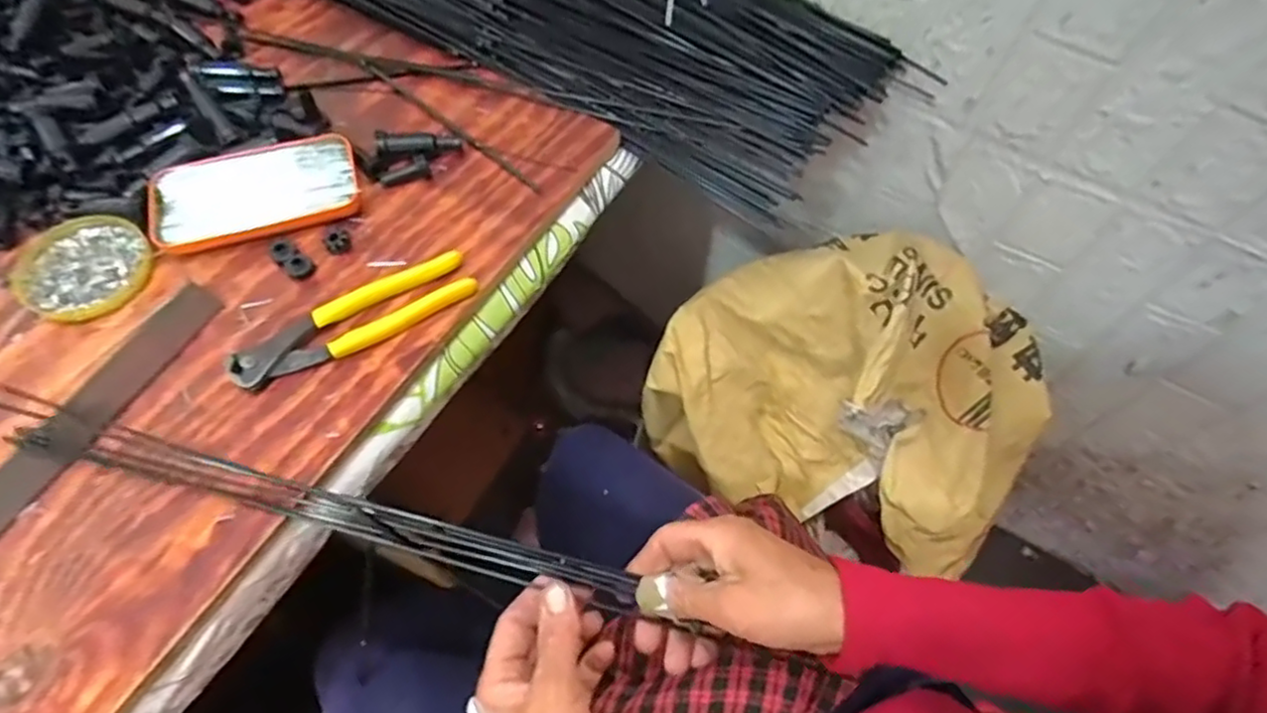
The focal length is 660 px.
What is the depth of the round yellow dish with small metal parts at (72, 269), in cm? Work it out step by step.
Opposite edges: (11, 269), (152, 269)
Physical span across the line of sight: about 10.1 cm
Span in the image = 152 - 11 = 141 px
Distance from the camera = focal length * physical span / span in the image = 660 * 10.1 / 141 = 47.3 cm
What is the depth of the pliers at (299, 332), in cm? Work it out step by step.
Opposite edges: (227, 371), (463, 260)
Physical span across the line of sight: about 17.9 cm
Span in the image = sqrt((463 - 227)^2 + (371 - 260)^2) = 261 px
Distance from the camera = focal length * physical span / span in the image = 660 * 17.9 / 261 = 45.3 cm
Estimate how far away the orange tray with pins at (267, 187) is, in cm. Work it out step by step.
Opposite edges: (148, 217), (355, 170)
Physical span across the line of sight: about 16.1 cm
Span in the image = sqrt((355 - 148)^2 + (217 - 170)^2) = 212 px
Distance from the camera = focal length * physical span / span in the image = 660 * 16.1 / 212 = 50.1 cm
